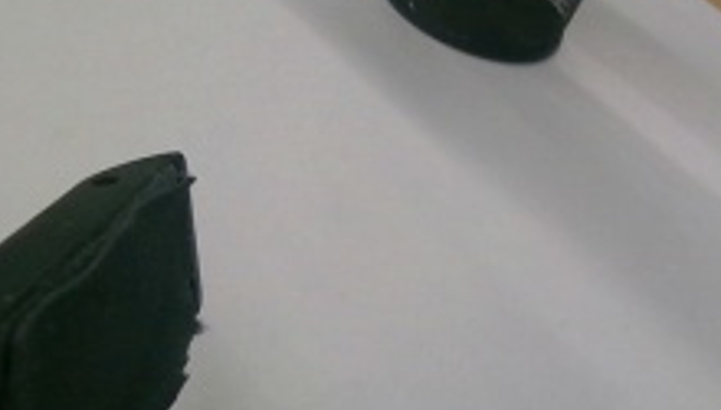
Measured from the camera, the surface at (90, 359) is 7 cm away.
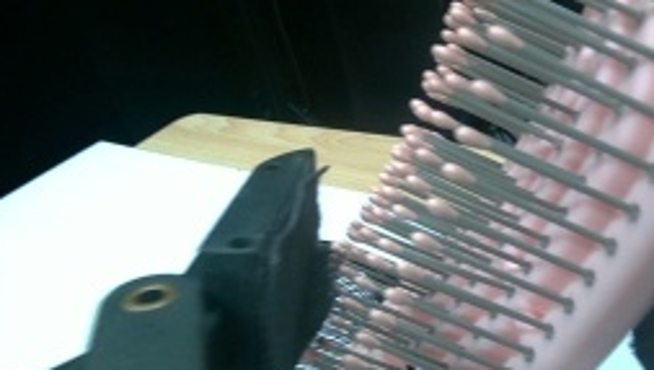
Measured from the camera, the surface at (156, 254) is 39 cm away.
